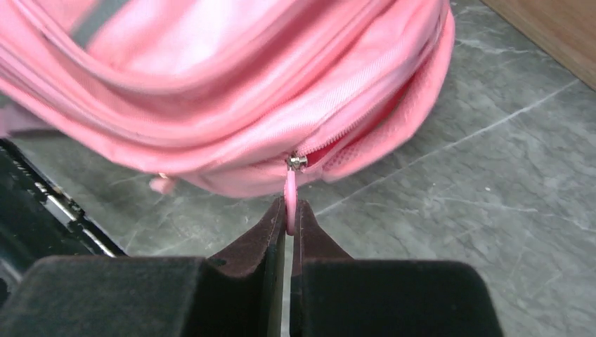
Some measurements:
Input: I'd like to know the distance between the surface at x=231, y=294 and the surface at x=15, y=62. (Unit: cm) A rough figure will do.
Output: 19 cm
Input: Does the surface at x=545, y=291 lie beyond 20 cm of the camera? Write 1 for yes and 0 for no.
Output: 1
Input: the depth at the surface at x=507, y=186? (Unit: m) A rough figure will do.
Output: 0.27 m
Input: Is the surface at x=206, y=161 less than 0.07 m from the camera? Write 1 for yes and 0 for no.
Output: 0
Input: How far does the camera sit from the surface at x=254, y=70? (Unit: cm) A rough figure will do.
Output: 15 cm
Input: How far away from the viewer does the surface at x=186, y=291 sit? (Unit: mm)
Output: 31 mm
